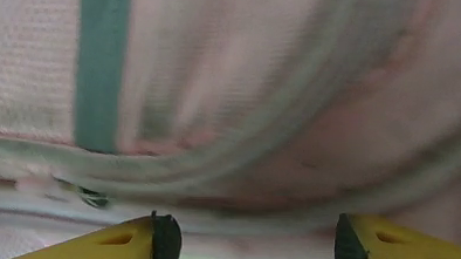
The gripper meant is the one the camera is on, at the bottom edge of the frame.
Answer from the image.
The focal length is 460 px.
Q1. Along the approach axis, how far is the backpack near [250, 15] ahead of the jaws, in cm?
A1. approximately 1.3 cm

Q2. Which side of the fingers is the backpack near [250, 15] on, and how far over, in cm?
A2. 0.2 cm left

